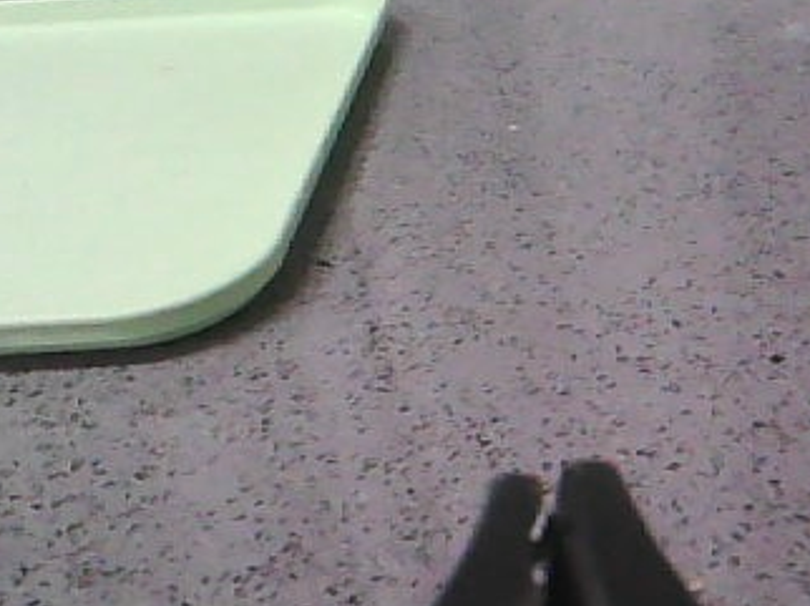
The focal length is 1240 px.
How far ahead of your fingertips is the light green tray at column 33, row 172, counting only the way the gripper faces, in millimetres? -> about 276 millimetres
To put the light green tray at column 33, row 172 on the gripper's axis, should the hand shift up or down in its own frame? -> down
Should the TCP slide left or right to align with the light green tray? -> left
